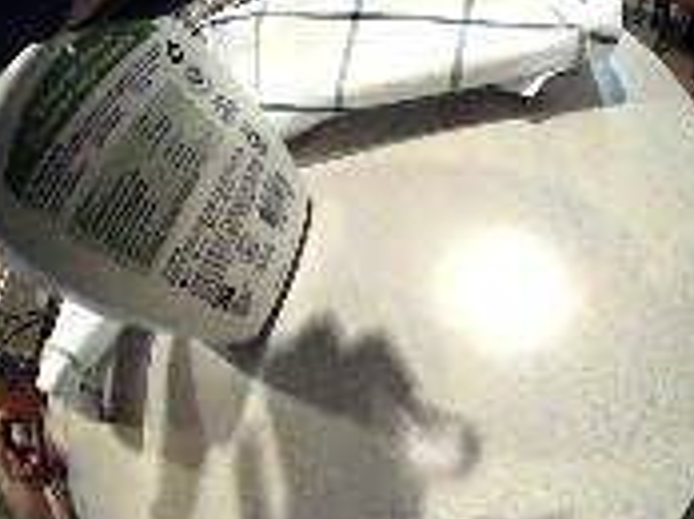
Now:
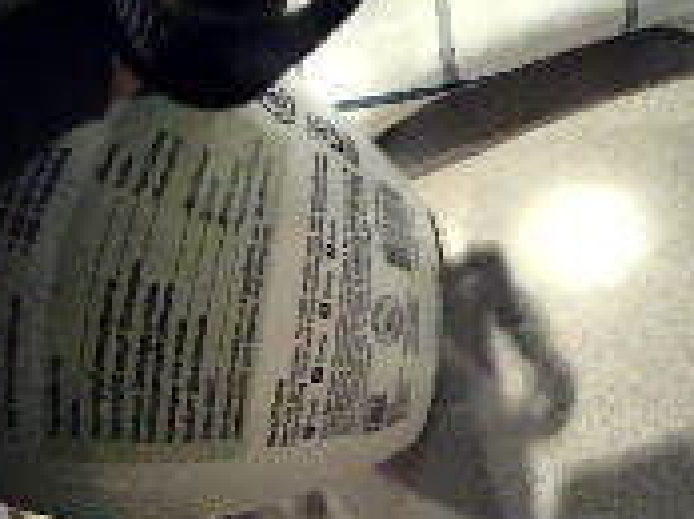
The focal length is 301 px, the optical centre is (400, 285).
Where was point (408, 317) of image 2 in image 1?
[264, 253]
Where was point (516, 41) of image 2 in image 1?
[382, 91]
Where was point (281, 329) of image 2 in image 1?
[184, 218]
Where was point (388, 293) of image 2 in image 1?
[253, 232]
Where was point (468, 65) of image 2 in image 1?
[349, 102]
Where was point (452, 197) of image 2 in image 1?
[325, 189]
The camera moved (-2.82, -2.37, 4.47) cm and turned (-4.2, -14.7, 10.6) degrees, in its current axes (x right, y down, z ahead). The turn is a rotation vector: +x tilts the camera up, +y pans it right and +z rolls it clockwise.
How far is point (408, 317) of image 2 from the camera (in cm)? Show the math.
Same point in image 1: (264, 253)
Lens distortion: too large to triangulate
Depth: about 7.8 cm
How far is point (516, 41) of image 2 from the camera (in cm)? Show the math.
Same point in image 1: (382, 91)
Lens distortion: too large to triangulate
Depth: about 6.7 cm
